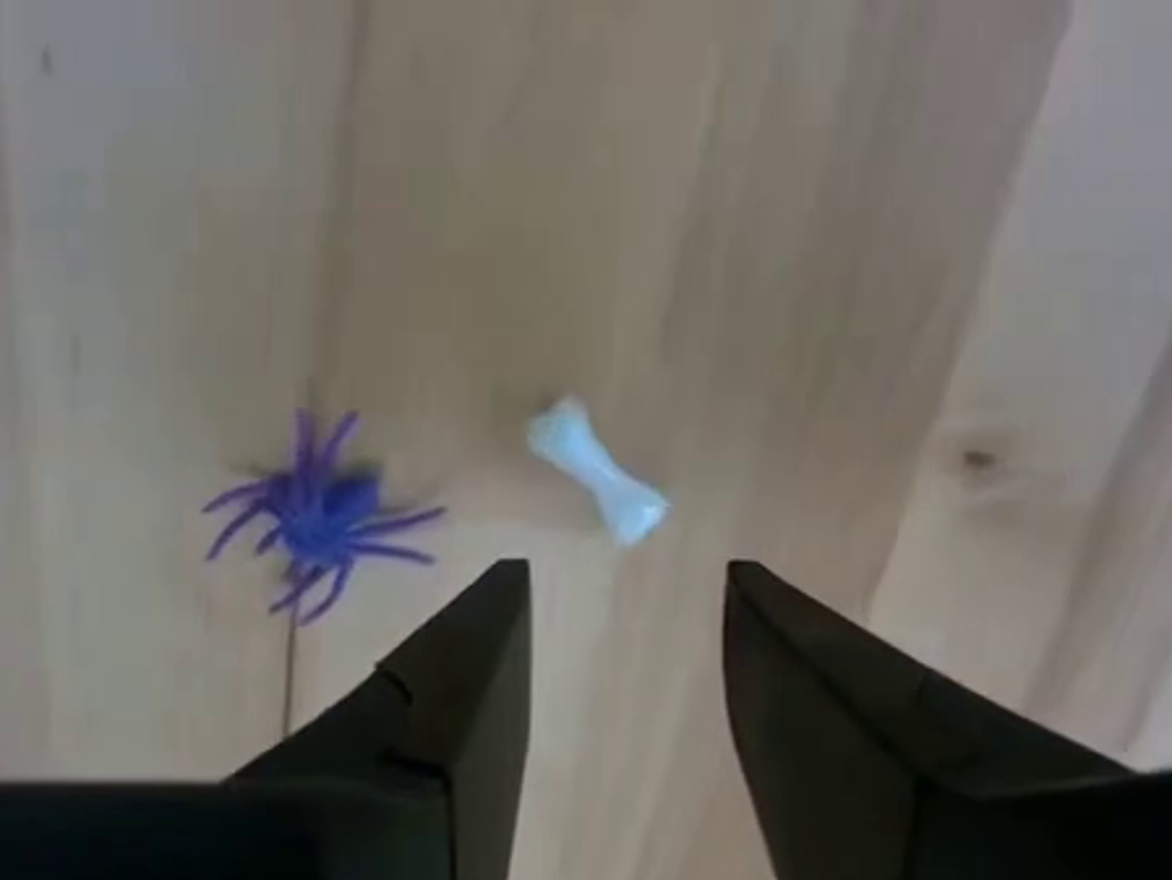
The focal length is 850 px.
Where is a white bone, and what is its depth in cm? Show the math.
Location: (599, 473)
Opposite edges: (544, 412), (653, 531)
Span in the image = sqrt((653 - 544)^2 + (531 - 412)^2) = 161 px
Physical span: about 2.5 cm
Distance = focal length * physical span / span in the image = 850 * 2.5 / 161 = 13.2 cm
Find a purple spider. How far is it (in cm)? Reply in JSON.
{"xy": [314, 515], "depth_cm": 12.8}
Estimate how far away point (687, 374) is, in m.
0.123
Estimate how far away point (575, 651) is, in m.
0.140
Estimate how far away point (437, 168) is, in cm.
11.1
